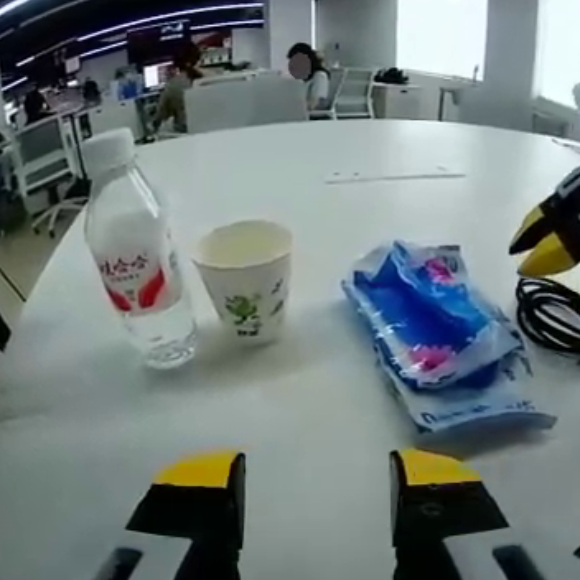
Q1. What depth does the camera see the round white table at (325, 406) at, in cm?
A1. I'd estimate 23 centimetres.

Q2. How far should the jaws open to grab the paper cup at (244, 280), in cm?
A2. 6 centimetres

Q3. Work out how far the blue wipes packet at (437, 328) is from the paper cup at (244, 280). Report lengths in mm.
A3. They're about 144 millimetres apart.

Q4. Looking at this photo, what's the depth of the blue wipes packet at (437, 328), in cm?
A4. 25 centimetres, roughly.

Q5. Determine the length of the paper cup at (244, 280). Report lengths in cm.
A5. Somewhere around 9 centimetres.

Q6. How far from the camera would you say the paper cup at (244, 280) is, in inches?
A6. Depth: 9 inches.

